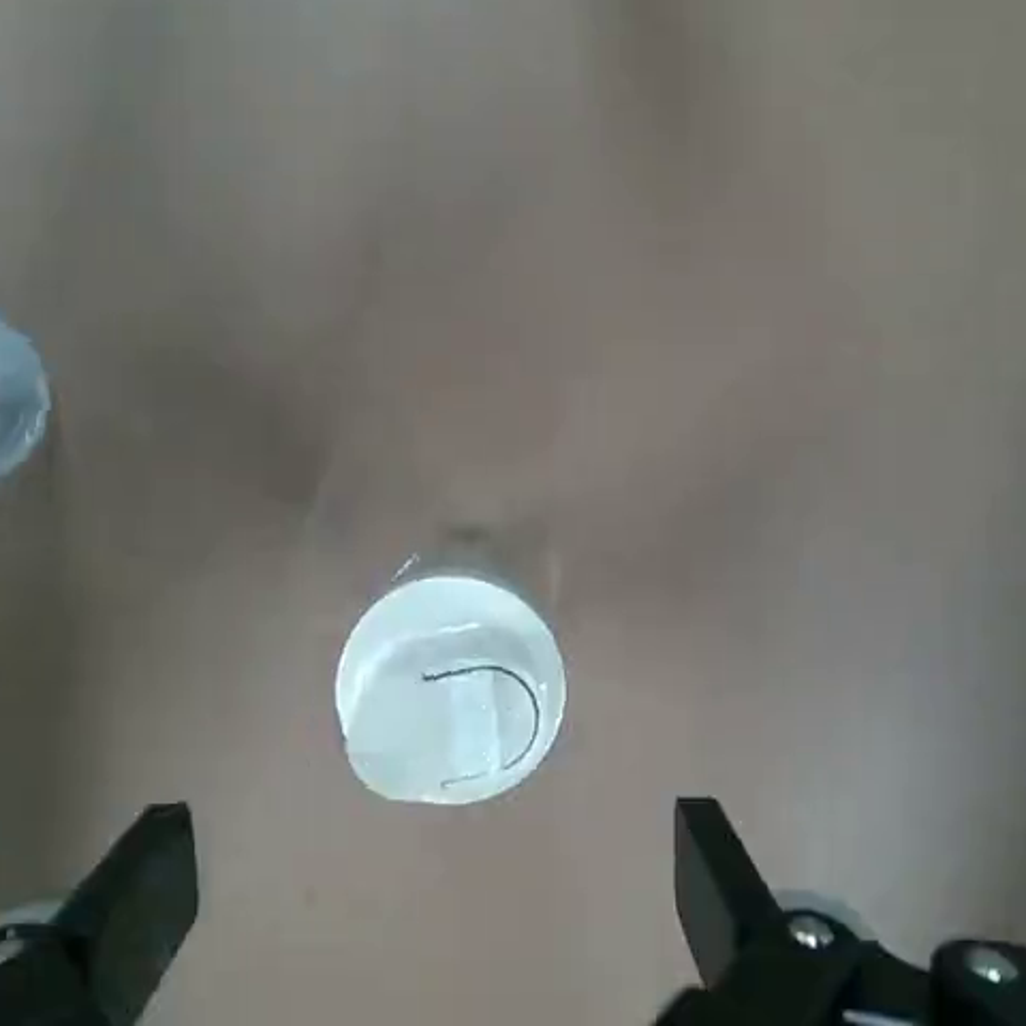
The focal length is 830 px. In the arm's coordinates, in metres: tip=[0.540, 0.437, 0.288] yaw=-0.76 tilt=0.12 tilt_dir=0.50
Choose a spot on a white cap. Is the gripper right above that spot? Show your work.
White cap: pixel (445, 710)
Spot straight below the gripper: (445, 766)
Gap right in the image ≈ 0.000 m
Gap up in the image ≈ 0.011 m
Image right, in the arm's axes = (cos(yaw), sin(yaw)) = (cos(-0.76), sin(-0.76)) = (0.725, -0.689)
Image up, in the arm's axes = (-sin(yaw), cos(yaw)) = (0.689, 0.725)
Move = gap right × image right + gap up × image up = 0.000 × (0.725, -0.689) + 0.011 × (0.689, 0.725) = (0.008, 0.008) m
Goal = tip + move = (0.540, 0.437) + (0.008, 0.008) = (0.548, 0.445) m
Distance to move = √(0.008² + 0.008²) = 0.011 m
Lined up (within 0.02 m)? 0.011 < 0.02, so yes
